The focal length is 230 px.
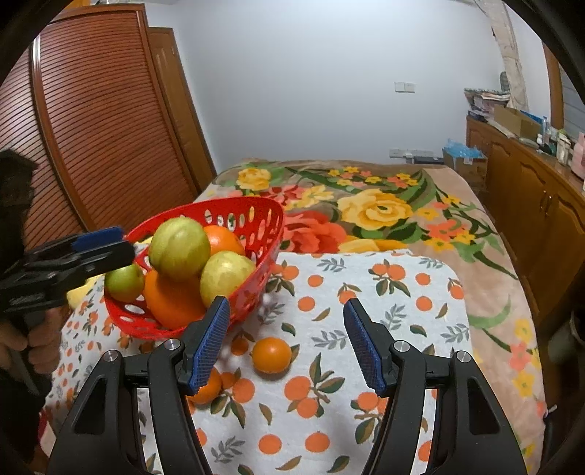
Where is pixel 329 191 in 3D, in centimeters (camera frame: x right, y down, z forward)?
(20.3, -23.7, 102.3)

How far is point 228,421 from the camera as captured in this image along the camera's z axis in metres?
0.16

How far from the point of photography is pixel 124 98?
719 millimetres

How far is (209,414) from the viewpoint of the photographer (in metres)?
0.17

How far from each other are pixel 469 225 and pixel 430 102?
4.597 feet

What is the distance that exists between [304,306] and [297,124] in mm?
1953

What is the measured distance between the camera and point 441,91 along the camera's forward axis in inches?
47.31

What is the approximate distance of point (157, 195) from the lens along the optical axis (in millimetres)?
1038

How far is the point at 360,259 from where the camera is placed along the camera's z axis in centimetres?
28.9

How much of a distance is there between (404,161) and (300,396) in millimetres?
2087

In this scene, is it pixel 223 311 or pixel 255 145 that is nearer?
pixel 223 311

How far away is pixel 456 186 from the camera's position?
0.85m

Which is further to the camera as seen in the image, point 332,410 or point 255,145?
point 255,145

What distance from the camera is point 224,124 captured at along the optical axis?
78.28 inches

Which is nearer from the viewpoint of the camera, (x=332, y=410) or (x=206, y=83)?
(x=332, y=410)

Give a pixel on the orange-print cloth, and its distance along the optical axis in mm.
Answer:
[384,292], 240 mm

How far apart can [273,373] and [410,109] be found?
6.696ft

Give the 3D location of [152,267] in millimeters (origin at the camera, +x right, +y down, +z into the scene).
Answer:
(-135, 25, 199)
